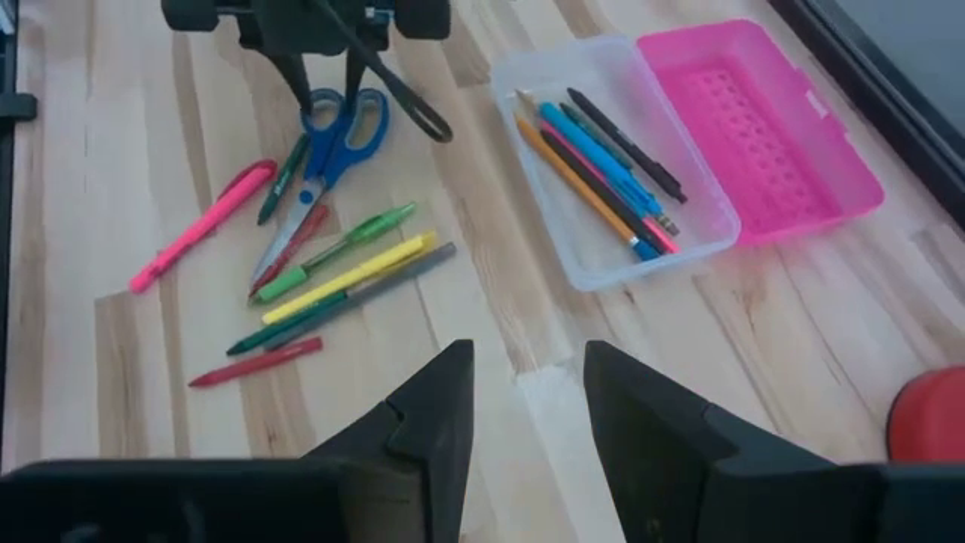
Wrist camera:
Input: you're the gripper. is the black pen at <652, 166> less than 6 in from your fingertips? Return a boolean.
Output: false
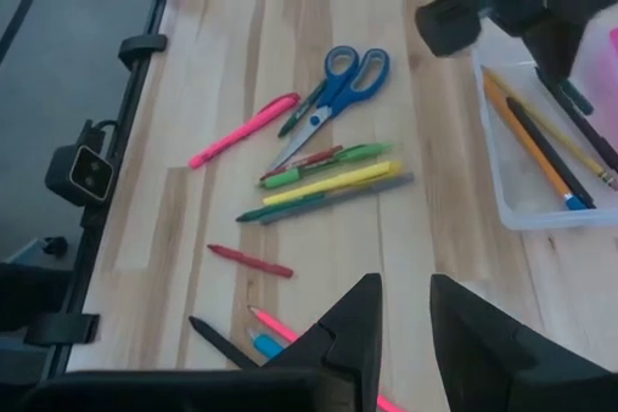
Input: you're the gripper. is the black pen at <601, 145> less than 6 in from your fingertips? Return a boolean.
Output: false
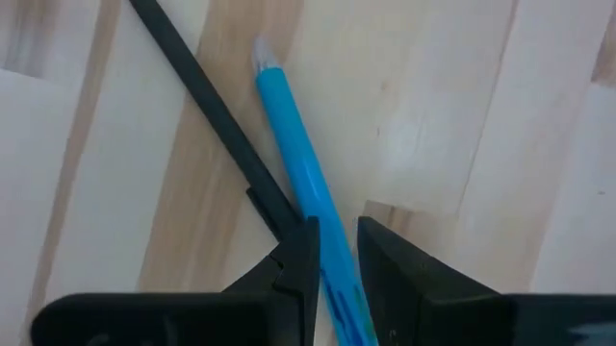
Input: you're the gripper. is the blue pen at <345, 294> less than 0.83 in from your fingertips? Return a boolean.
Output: false
